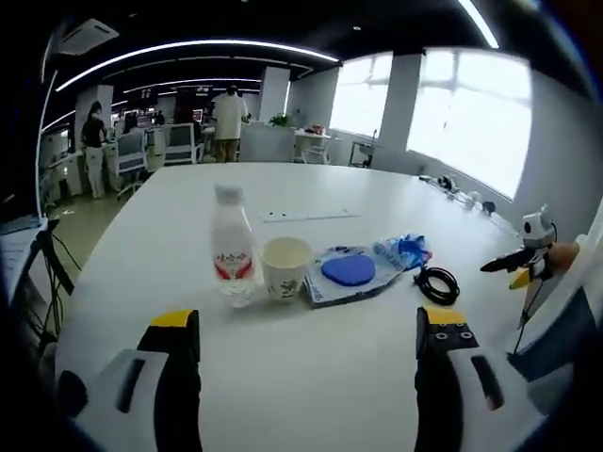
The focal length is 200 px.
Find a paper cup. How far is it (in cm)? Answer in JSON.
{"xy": [285, 268], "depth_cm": 23.6}
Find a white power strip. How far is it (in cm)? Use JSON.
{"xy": [307, 215], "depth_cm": 54.3}
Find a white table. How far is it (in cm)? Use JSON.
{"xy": [283, 367], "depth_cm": 19.0}
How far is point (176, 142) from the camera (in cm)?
194.7
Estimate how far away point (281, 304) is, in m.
0.277
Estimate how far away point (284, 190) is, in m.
0.678
